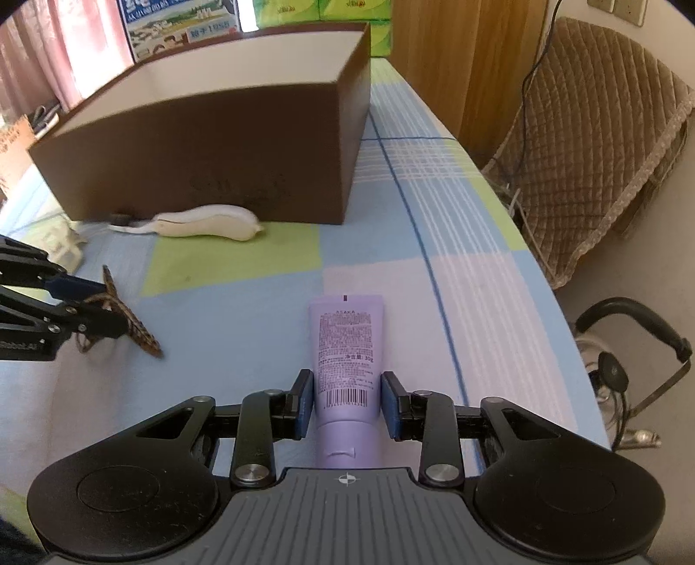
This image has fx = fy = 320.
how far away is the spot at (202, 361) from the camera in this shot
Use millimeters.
192 millimeters.

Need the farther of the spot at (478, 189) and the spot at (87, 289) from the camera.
The spot at (478, 189).

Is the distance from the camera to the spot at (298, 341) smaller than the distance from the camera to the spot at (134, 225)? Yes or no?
Yes.

